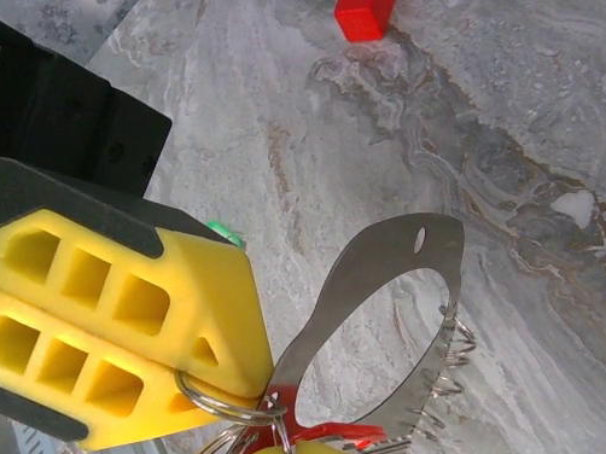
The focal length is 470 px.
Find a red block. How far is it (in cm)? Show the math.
Position in the image: (362, 18)
Endpoints: (337, 21), (388, 21)
Apparent size = 388 − 337 = 51 px
Actual size ≈ 3.7 cm
Distance = focal length × actual size ÷ apparent size = 470 × 3.7 ÷ 51 = 34.1 cm
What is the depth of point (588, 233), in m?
0.242
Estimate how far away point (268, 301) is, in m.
0.328
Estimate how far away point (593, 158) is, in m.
0.251
